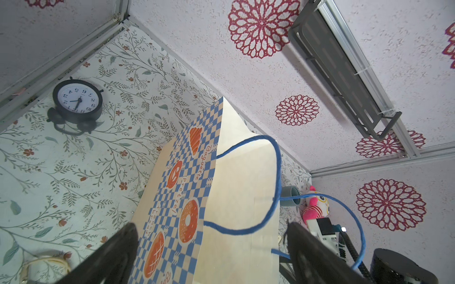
### How far is the black clock at (x=77, y=100) from where the picture was taken, in inches?
13.9

### Please state the horizontal and vertical adjustment that aligns the gripper's axis with the black clock at (x=77, y=100). (in inches) Positive means right and down.
(-11.7, -0.2)

